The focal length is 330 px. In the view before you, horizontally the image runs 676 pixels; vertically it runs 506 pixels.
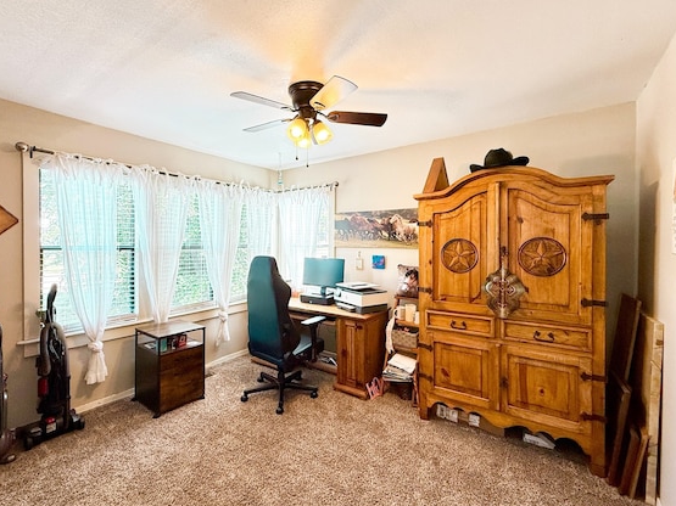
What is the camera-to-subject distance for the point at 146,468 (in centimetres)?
209

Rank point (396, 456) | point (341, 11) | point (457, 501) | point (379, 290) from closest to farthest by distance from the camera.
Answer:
1. point (341, 11)
2. point (457, 501)
3. point (396, 456)
4. point (379, 290)

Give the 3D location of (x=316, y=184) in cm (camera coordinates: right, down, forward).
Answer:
(-29, -88, 421)

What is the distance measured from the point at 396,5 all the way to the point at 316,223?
280 centimetres

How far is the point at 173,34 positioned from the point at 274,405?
2.78 metres

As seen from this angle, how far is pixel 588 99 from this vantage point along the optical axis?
2.52m

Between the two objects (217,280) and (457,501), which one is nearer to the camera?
(457,501)

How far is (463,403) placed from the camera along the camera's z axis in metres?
2.60

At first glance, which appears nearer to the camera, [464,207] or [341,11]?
[341,11]

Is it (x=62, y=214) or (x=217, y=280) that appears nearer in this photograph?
(x=62, y=214)

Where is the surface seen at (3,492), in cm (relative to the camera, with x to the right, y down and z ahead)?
(-193, 137, 185)

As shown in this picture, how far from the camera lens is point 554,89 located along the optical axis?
2.35m

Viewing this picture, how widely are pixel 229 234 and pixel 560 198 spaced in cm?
311

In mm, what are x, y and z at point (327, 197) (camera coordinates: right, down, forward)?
(-148, -687, 4073)

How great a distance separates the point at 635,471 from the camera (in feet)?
6.58

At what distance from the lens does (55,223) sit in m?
2.54

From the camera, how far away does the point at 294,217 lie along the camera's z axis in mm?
4323

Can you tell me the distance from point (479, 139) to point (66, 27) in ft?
10.2

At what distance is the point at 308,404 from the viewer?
297 centimetres

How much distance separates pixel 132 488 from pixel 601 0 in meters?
3.46

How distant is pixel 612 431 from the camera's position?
2377 millimetres

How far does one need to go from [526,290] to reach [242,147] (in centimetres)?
293

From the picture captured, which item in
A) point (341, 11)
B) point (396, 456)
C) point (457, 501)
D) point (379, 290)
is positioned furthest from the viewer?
point (379, 290)
